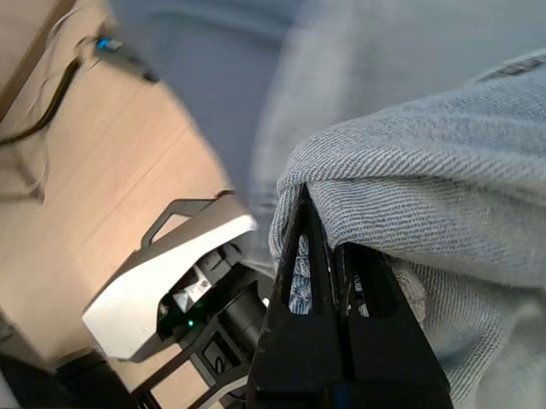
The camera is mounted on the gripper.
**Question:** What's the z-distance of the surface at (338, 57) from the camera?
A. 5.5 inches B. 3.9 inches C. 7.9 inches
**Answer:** C

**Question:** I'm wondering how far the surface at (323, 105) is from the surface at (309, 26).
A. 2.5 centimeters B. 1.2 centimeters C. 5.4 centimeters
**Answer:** C

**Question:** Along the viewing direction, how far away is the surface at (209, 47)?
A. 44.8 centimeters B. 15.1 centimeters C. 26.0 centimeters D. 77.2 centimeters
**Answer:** C

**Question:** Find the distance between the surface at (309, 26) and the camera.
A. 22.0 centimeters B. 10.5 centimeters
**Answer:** A

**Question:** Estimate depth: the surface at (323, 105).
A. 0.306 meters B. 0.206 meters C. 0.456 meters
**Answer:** B

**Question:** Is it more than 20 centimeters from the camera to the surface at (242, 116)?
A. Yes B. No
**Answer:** A

